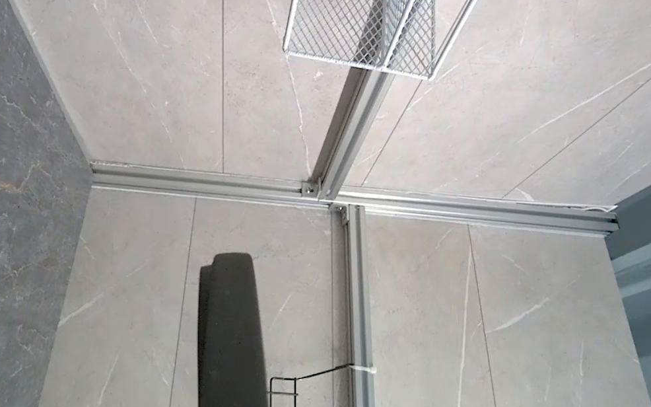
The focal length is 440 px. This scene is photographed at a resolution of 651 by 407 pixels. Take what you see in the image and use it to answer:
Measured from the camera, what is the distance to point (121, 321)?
0.682m

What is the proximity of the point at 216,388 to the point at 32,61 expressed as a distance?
21.31 inches

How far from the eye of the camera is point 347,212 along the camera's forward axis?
2.718 feet

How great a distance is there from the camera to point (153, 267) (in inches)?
28.76

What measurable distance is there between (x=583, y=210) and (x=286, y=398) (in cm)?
63.2

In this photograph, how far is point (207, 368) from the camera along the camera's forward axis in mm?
74

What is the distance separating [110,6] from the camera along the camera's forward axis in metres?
0.463

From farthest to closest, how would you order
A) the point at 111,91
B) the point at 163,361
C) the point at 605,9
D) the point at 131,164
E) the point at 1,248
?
the point at 131,164 → the point at 163,361 → the point at 111,91 → the point at 605,9 → the point at 1,248

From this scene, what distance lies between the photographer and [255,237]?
79.4cm

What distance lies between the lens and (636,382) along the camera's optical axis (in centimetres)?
84.2

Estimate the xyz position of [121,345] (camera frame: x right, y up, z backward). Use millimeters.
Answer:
(-332, -215, -667)

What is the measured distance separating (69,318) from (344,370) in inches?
17.97

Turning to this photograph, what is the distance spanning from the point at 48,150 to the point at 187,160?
0.250 metres

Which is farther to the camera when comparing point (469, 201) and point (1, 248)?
point (469, 201)

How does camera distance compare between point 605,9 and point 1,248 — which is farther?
point 605,9

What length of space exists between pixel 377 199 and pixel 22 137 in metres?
0.590

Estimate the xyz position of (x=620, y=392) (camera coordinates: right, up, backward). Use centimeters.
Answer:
(45.8, -28.4, -82.8)

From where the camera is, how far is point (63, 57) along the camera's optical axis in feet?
1.705

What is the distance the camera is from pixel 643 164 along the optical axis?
2.625 feet

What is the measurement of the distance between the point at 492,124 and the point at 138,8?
1.635 ft

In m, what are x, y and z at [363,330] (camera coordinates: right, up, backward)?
(0.054, -0.190, -0.743)

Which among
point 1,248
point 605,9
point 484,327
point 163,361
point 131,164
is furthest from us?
point 484,327

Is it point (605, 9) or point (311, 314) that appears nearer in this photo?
point (605, 9)
